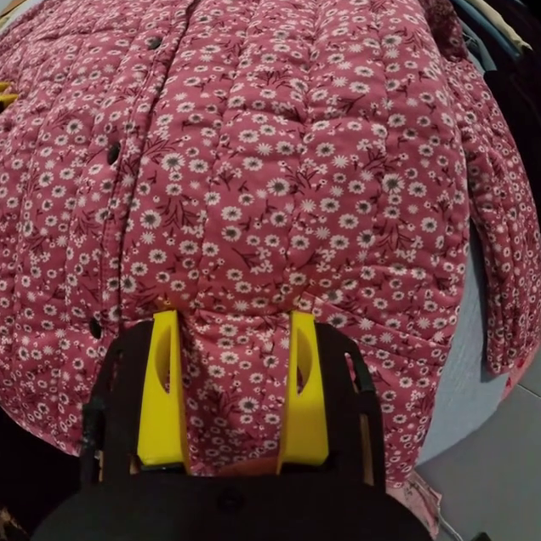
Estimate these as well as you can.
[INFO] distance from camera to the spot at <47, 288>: 4.8 inches
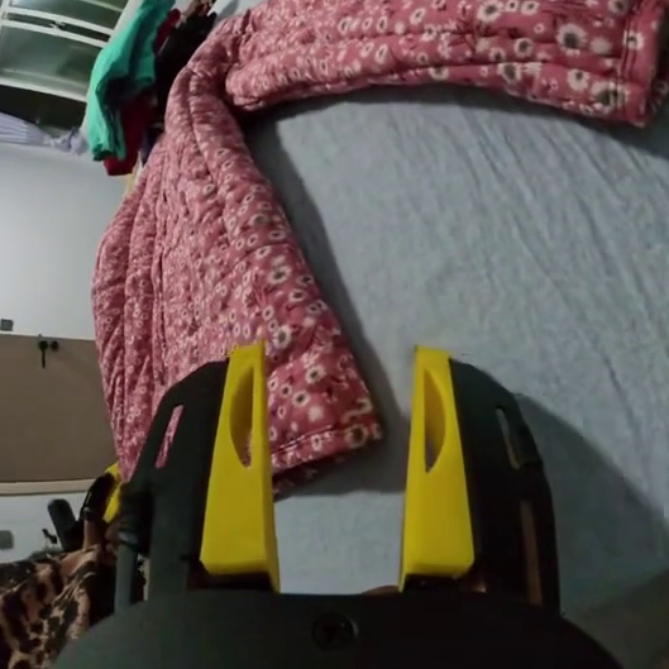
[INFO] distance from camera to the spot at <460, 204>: 6.4 inches
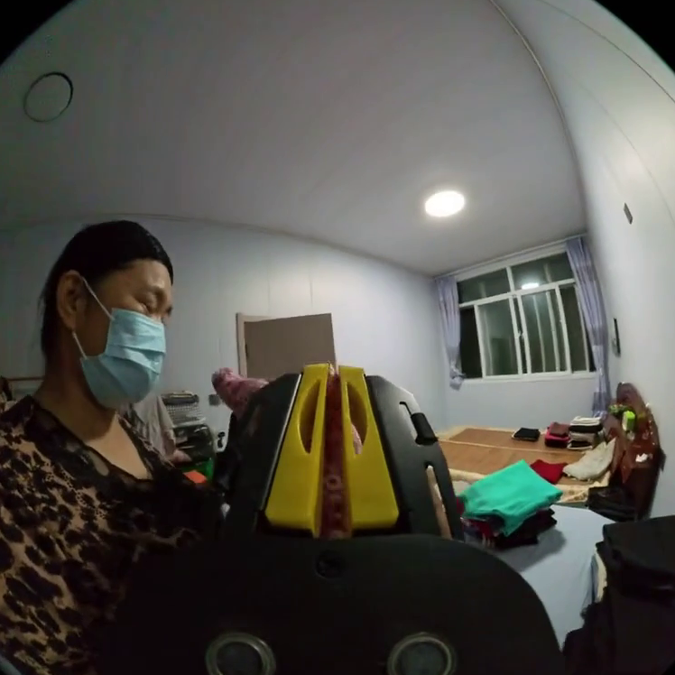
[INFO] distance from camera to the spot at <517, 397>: 118.8 inches
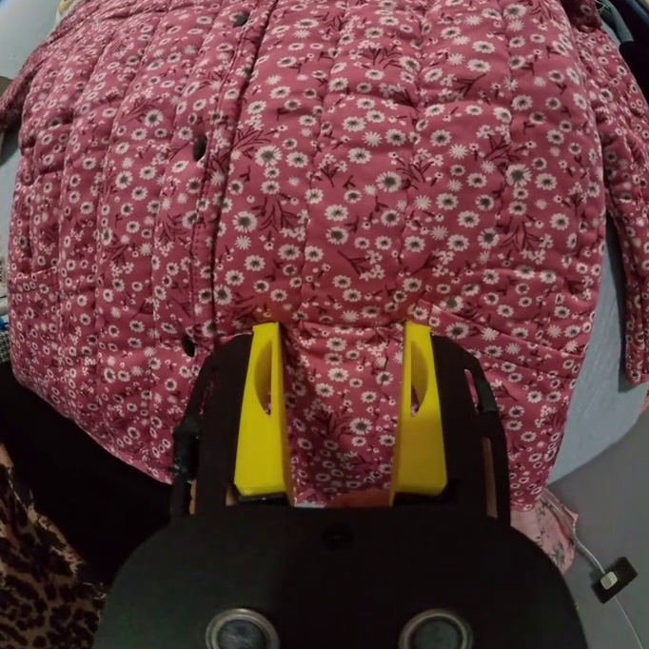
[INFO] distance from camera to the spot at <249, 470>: 2.5 inches
